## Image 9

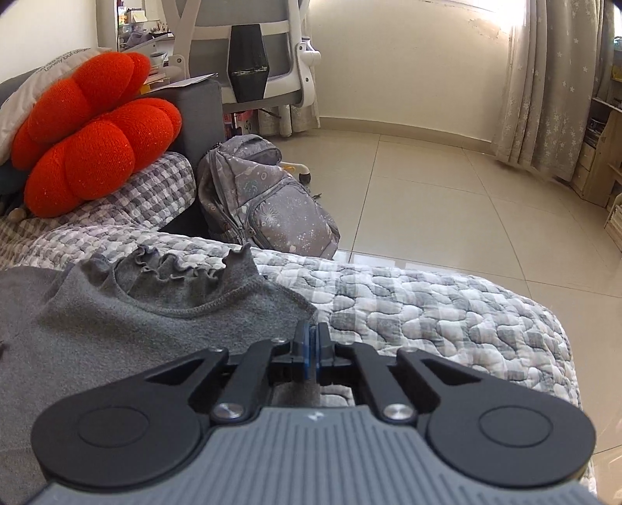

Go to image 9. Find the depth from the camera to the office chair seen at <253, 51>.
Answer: 68.4 centimeters
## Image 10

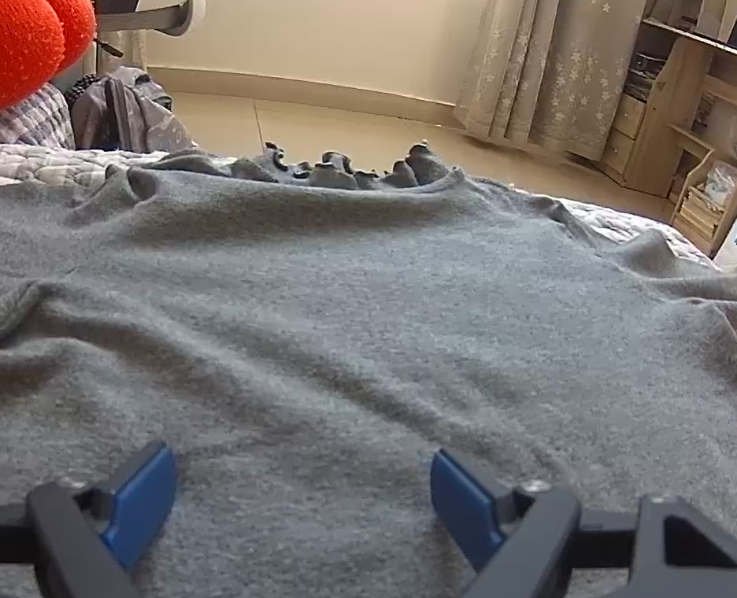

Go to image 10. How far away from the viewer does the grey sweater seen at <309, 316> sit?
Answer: 22.8 centimeters
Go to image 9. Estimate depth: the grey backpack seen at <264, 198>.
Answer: 67.1 centimeters
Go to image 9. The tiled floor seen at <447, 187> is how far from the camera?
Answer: 125.7 centimeters
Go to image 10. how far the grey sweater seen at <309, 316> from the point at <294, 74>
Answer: 212.7 centimeters
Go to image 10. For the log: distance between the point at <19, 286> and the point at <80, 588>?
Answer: 16.6 centimeters
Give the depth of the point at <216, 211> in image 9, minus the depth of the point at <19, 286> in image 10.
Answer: 39.9 centimeters
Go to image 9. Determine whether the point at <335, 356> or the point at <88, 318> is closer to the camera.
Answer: the point at <335, 356>
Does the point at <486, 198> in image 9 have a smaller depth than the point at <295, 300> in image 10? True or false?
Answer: false
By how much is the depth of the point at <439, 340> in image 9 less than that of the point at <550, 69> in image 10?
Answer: 193.4 centimeters
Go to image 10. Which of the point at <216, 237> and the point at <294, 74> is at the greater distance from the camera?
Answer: the point at <294, 74>
